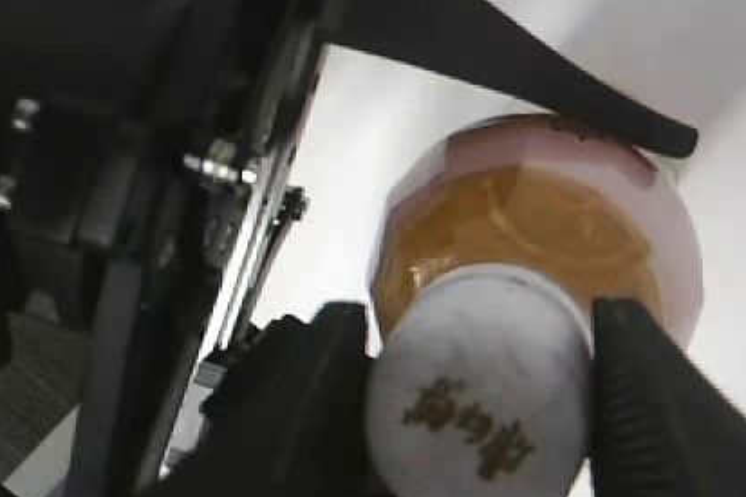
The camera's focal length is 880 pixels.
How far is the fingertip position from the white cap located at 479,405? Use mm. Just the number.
11
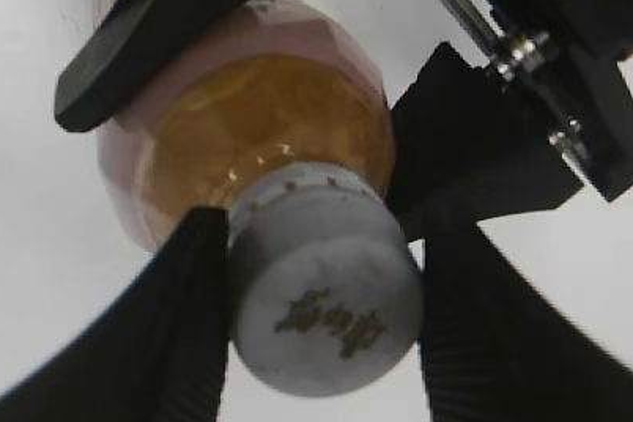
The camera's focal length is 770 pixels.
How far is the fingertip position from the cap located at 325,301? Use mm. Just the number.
10
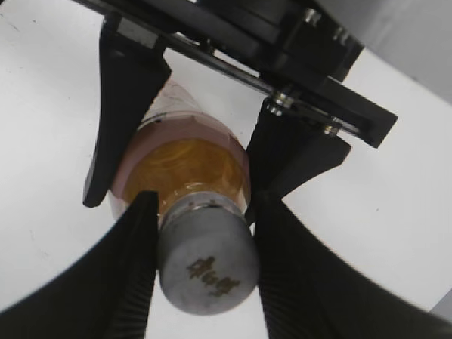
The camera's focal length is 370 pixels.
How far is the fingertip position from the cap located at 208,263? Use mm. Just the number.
20
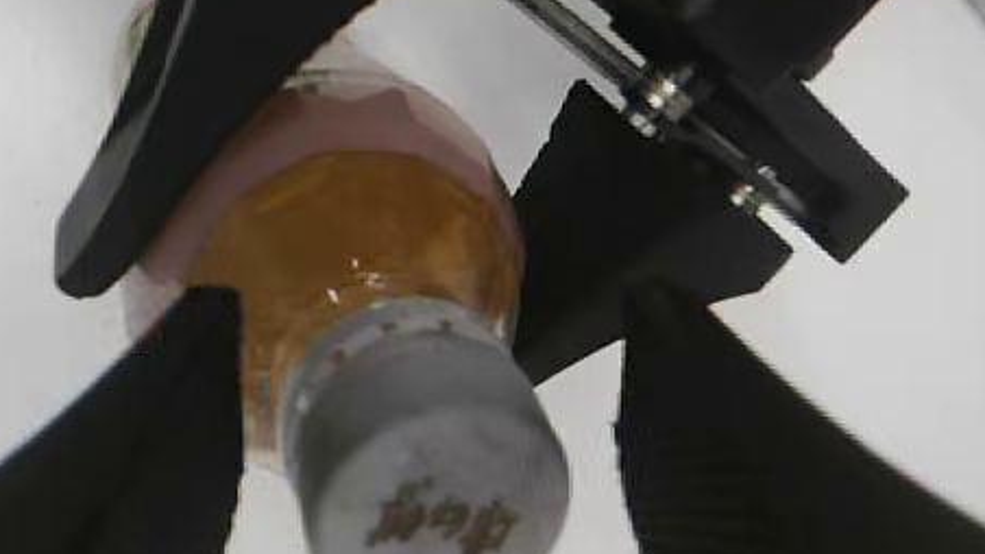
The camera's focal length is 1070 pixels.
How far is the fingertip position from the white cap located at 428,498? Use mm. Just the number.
14
